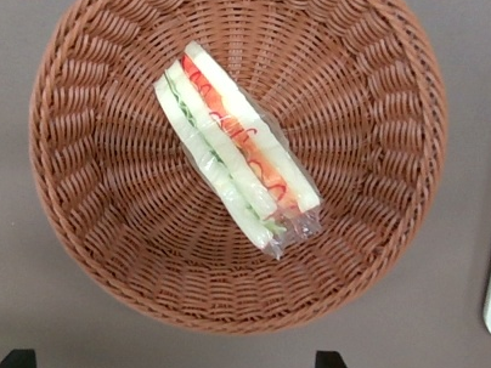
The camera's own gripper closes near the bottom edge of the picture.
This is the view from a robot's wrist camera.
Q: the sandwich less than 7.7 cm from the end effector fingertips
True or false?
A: False.
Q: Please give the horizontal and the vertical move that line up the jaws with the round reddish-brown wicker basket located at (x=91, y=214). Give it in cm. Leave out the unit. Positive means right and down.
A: [-8.3, -1.1]
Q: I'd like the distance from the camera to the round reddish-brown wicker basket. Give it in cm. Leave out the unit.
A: 37.1
